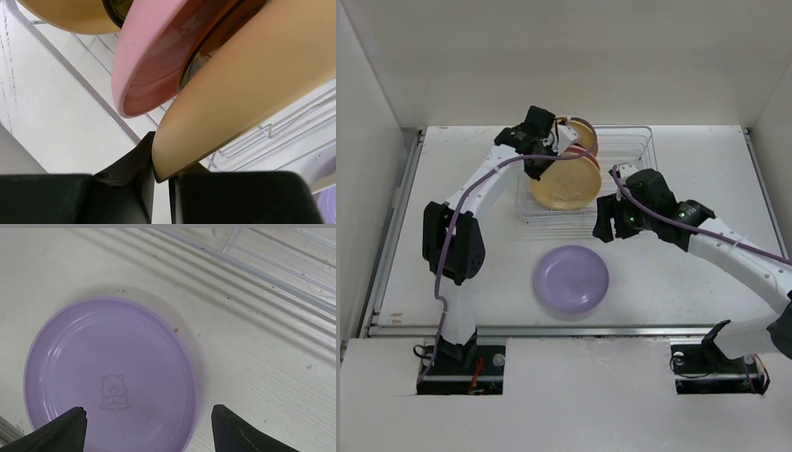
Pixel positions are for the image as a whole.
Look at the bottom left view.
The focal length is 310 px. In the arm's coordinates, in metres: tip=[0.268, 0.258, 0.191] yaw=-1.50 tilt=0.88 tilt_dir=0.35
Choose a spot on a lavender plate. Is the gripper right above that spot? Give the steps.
Lavender plate: at (111, 386)
Going straight down, the gripper lands at: (207, 384)
Offset right in the image ~ -0.101 m
Offset up in the image ~ -0.002 m
Image right, in the arm's axes = (cos(yaw), sin(yaw)) = (cos(-1.50), sin(-1.50)) = (0.071, -0.997)
Image up, in the arm's axes = (-sin(yaw), cos(yaw)) = (0.997, 0.071)
Move = offset right * image right + offset up * image up = -0.101 * (0.071, -0.997) + (-0.002) * (0.997, 0.071) = (-0.009, 0.101) m
Target = tip + move = (0.268, 0.258) + (-0.009, 0.101) = (0.259, 0.359) m
Distance to move = sqrt((-0.009)**2 + 0.101**2) = 0.101 m
Lined up (within 0.02 m)? 0.101 >= 0.02, so no
